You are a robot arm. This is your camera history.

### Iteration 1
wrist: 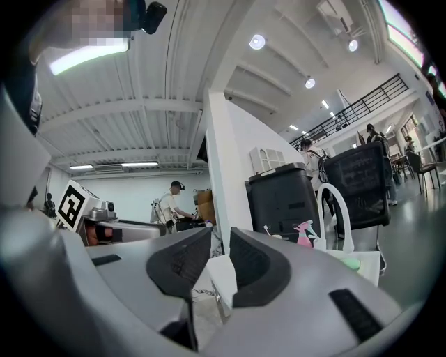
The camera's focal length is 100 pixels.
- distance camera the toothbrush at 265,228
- 0.84 m
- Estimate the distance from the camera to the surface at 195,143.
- 2.64 m

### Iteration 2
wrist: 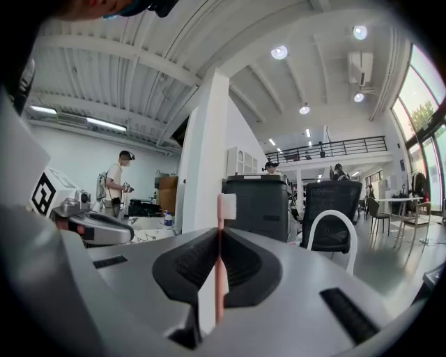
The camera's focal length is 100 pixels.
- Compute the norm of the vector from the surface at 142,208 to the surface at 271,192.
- 1.77 m
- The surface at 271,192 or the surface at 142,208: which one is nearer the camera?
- the surface at 271,192
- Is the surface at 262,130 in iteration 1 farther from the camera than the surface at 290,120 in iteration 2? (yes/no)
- no
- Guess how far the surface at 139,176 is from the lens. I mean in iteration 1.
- 3.68 m
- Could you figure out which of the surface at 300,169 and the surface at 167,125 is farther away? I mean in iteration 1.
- the surface at 167,125
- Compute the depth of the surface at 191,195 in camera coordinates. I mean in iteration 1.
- 4.28 m
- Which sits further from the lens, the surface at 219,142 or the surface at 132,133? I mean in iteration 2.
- the surface at 132,133
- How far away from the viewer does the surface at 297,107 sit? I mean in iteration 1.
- 4.41 m
